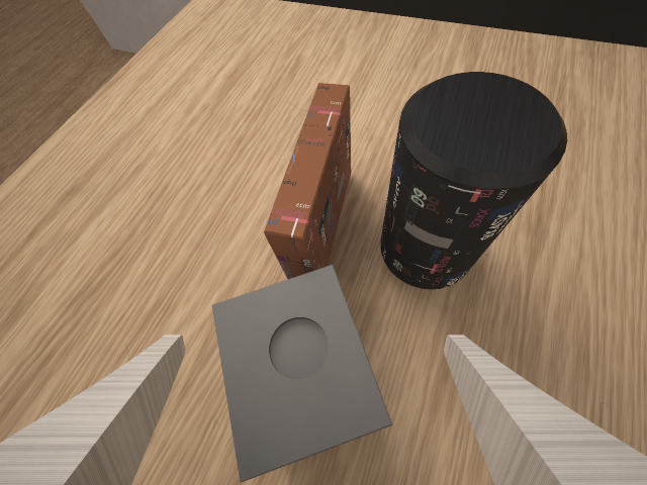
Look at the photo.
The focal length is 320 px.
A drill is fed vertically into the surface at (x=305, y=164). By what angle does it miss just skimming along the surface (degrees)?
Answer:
90
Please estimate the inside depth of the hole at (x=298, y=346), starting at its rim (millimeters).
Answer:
3
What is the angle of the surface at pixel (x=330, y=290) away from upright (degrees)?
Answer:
90
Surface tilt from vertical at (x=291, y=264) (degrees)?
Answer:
0
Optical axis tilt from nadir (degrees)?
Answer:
28
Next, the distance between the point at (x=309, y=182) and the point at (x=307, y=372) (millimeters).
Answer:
93
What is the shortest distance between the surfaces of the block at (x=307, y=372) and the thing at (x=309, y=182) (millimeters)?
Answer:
11
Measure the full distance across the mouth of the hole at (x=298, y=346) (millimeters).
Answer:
27
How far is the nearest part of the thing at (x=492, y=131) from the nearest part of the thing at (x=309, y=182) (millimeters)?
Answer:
35
